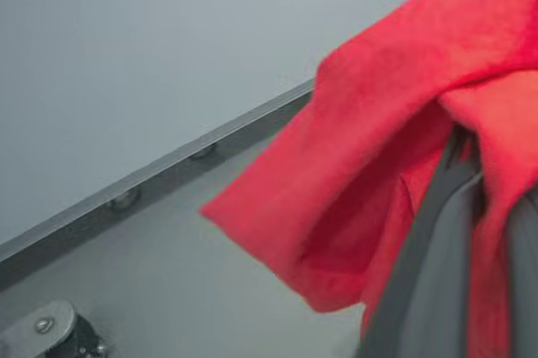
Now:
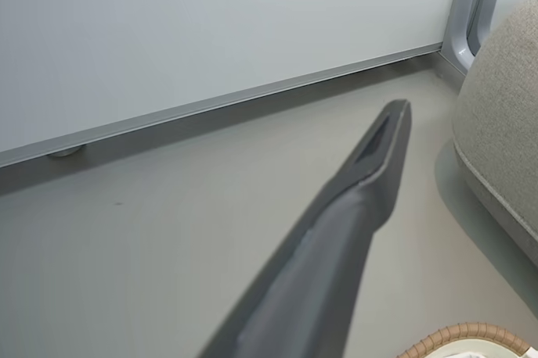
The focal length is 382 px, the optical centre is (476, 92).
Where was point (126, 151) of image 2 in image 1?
[246, 142]
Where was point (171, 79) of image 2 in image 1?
[267, 72]
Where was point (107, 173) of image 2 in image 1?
[238, 163]
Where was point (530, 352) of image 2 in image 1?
out of view
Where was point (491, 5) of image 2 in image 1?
out of view
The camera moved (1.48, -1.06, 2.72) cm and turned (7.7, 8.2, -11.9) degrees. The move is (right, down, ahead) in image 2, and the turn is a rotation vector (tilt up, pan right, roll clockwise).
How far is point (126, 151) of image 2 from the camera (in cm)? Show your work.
Match in image 1: (246, 142)
Lens distortion: too large to triangulate
Depth by eye: about 47.4 cm
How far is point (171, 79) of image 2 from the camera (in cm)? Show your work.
Match in image 1: (267, 72)
Lens distortion: too large to triangulate
Depth by eye: about 43.8 cm
